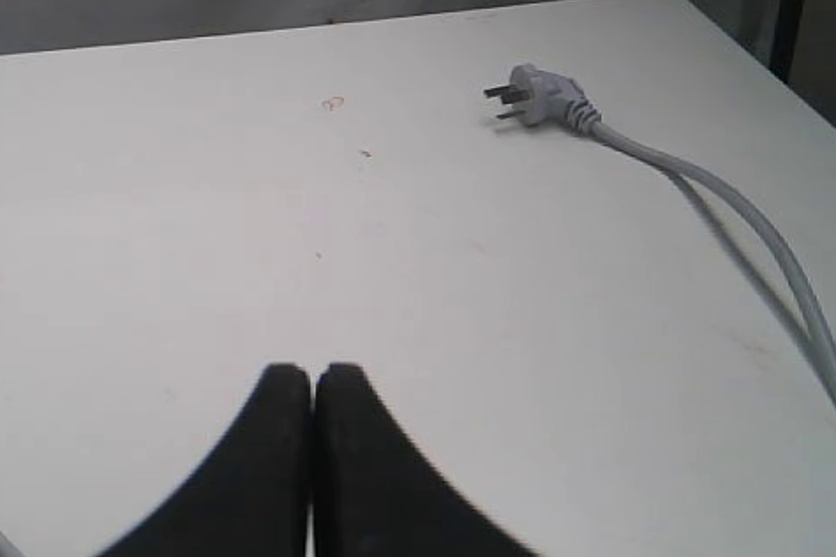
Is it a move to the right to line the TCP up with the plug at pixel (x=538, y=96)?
Yes
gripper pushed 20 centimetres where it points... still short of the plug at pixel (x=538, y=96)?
Yes
